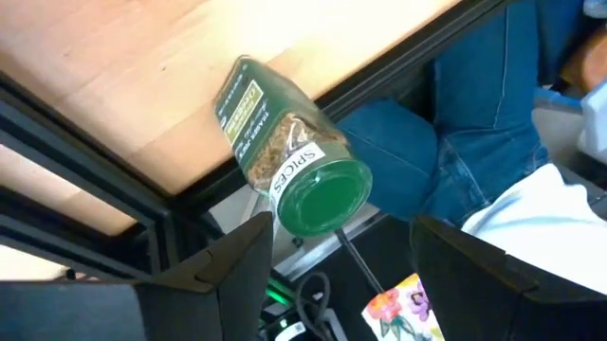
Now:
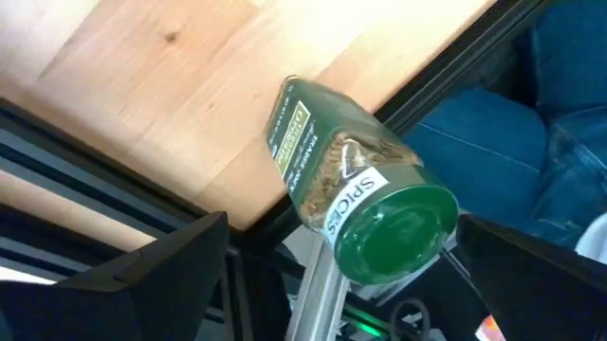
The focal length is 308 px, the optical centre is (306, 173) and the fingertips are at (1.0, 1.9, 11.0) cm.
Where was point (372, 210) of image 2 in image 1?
[311, 175]
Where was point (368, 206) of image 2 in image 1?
[309, 171]
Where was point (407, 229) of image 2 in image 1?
[335, 192]
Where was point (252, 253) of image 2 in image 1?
[182, 216]
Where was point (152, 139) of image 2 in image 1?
[95, 90]
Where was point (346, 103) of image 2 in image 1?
[293, 88]
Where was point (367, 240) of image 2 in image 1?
[305, 198]
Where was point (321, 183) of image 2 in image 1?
[269, 152]
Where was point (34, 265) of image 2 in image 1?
out of view
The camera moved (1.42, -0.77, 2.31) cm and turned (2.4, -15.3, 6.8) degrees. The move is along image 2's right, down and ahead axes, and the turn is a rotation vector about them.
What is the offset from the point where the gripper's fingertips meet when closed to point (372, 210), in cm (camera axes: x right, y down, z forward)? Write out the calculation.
In image 1: (311, 175)
Lens distortion: small
Without the rotation = (311, 175) rotated by (-2.4, 15.3, -6.8) degrees = (397, 183)
Shift in y = 183 - 210 = -27 px
Pixels from centre = 183 - 173 = 10 px
Depth = (focal length * move down - pixels from centre * move ahead) / shift = (308 * (-0.77) - 10 * 2.31) / (-27) = (-237.16 - 23.1) / (-27) = -260.26 / (-27) = 9.6 cm
Right of the camera = (x - centre x) * depth / focal length = (372 - 306) * 9.6 / 308 = 2.1 cm
Down from the camera = (y - centre y) * depth / focal length = (210 - 173) * 9.6 / 308 = 1.2 cm
Offset = (right, down, depth) - fingertips = (2.1, 1.2, 9.6) - (1.0, 1.9, 11.0) = (1.1, -0.7, -1.4) cm
Between the fingers? maybe
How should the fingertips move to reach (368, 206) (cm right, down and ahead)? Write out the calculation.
In image 1: (309, 171)
Lens distortion: small
Without the rotation = (309, 171) rotated by (-2.4, 15.3, -6.8) degrees = (394, 179)
Shift in y = 179 - 206 = -27 px
Pixels from centre = 179 - 173 = 6 px
Depth = (focal length * move down - pixels from centre * move ahead) / shift = (308 * (-0.77) - 6 * 2.31) / (-27) = (-237.16 - 13.86) / (-27) = -251.02 / (-27) = 9.3 cm
Right of the camera = (x - centre x) * depth / focal length = (368 - 306) * 9.3 / 308 = 1.9 cm
Down from the camera = (y - centre y) * depth / focal length = (206 - 173) * 9.3 / 308 = 1.0 cm
Offset = (right, down, depth) - fingertips = (1.9, 1.0, 9.3) - (1.0, 1.9, 11.0) = (0.9, -0.9, -1.7) cm
Between the fingers? maybe
